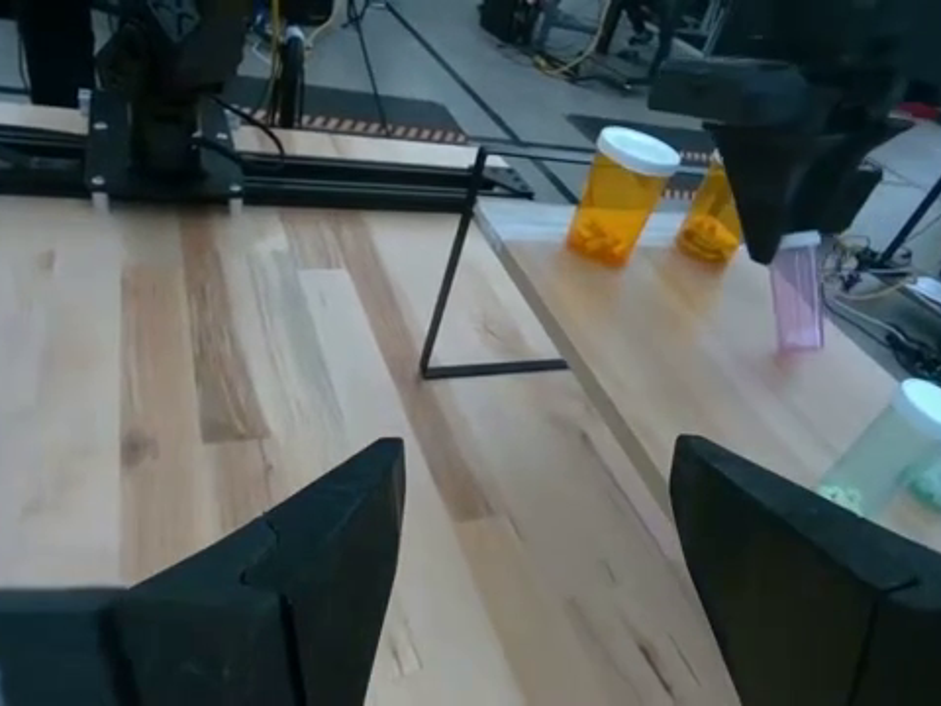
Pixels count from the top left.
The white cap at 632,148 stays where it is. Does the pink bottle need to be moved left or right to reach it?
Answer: left
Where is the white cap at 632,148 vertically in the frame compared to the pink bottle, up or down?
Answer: up
